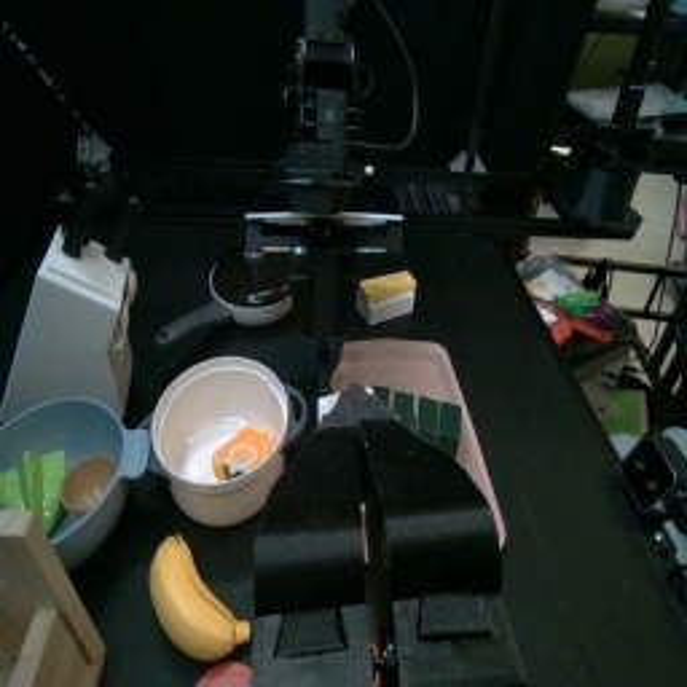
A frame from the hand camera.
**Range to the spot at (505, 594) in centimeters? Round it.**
7

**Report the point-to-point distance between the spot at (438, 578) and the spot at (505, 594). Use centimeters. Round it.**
1

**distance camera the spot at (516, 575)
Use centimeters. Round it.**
7

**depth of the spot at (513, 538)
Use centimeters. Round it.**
7

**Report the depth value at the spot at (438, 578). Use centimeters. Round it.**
7

